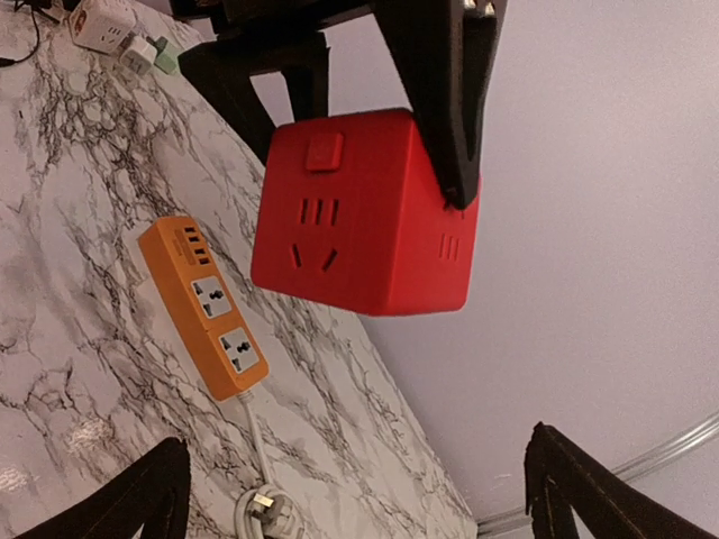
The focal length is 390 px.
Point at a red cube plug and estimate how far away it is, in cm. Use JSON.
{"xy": [361, 235], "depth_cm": 10.7}
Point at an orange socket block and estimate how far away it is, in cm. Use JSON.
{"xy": [218, 339], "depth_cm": 29.1}
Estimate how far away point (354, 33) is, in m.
0.565
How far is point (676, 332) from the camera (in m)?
0.480
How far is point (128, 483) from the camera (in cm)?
6.8
